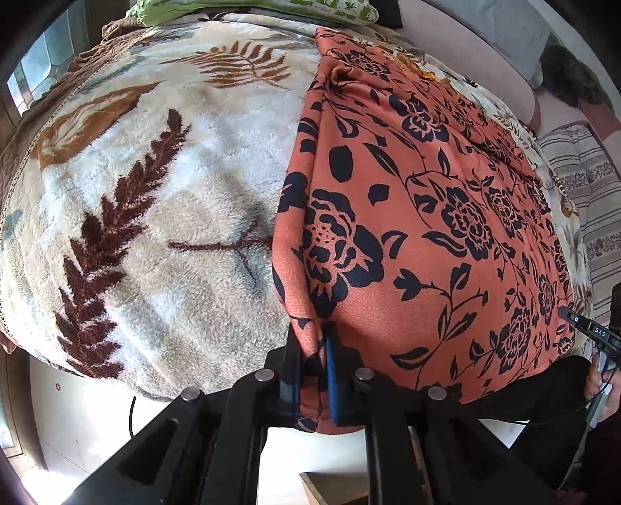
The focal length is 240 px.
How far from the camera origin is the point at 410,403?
61 millimetres

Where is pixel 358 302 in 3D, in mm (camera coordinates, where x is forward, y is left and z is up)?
(146, -30, -23)

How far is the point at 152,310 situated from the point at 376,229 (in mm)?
172

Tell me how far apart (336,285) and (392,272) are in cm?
4.4

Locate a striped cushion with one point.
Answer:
(578, 186)

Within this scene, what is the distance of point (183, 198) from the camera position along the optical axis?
159 mm

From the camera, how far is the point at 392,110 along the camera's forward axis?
248mm

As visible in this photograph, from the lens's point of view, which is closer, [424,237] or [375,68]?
[424,237]

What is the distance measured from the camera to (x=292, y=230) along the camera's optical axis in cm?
13.8

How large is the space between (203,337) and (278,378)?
0.085m

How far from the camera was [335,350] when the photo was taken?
0.092m

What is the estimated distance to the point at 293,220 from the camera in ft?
0.467

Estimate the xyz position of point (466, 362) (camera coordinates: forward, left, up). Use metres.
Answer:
(0.159, -0.134, -0.082)

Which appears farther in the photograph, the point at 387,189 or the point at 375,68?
the point at 375,68

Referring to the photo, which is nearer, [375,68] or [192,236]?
[192,236]

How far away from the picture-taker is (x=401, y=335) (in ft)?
0.483

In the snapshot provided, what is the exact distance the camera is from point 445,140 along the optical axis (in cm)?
24.9

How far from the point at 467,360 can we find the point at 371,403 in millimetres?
159
